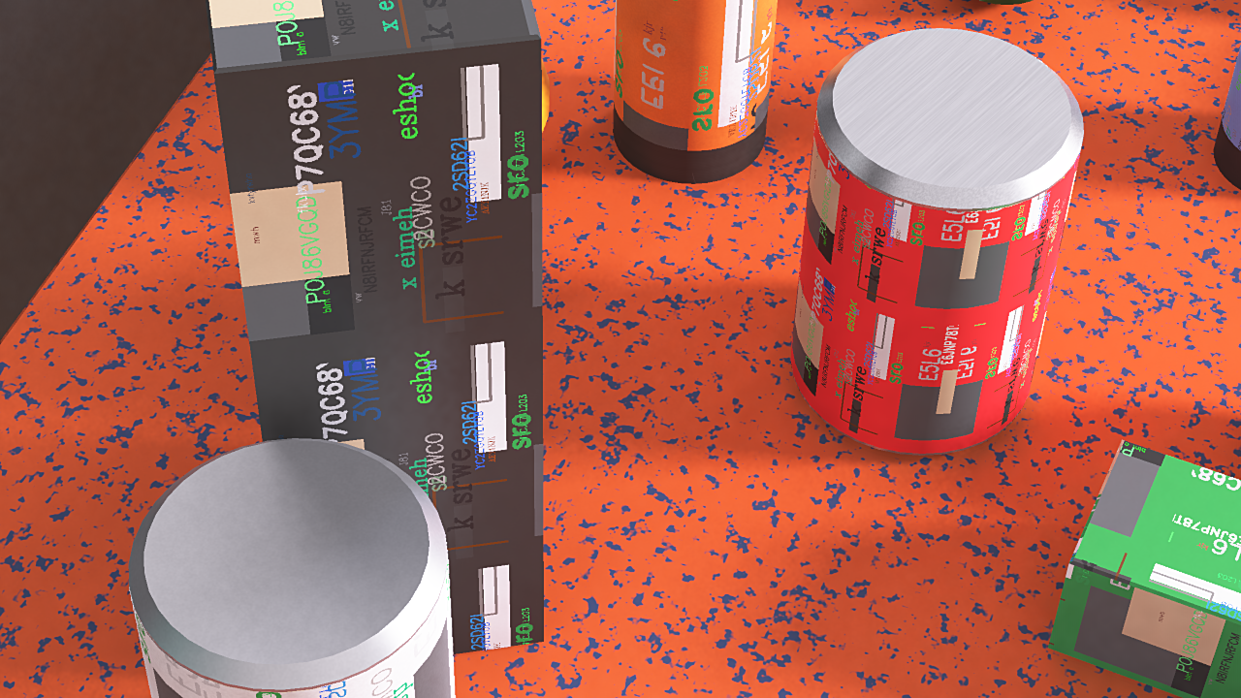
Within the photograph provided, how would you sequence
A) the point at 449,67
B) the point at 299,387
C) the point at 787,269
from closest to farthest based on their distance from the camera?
the point at 449,67
the point at 299,387
the point at 787,269

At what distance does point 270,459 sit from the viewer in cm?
59.3

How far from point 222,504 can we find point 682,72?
0.862 feet

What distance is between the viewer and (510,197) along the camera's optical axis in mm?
564

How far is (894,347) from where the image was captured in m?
0.70

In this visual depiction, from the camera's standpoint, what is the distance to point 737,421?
75.0 cm

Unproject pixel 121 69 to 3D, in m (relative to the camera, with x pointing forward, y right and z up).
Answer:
(1.264, -0.255, 0.143)

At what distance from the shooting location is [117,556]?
27.98 inches

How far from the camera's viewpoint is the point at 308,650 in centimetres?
55.5

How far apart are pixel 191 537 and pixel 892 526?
23.2 centimetres

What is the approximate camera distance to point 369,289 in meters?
0.58

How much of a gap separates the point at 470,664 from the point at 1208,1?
1.273ft

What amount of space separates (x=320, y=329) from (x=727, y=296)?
228 mm

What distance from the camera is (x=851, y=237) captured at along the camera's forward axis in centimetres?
68.6

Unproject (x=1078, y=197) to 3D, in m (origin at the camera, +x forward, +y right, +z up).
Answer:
(0.820, 0.152, 0.050)

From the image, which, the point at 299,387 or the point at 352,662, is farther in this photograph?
the point at 299,387

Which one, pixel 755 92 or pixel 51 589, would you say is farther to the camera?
pixel 755 92
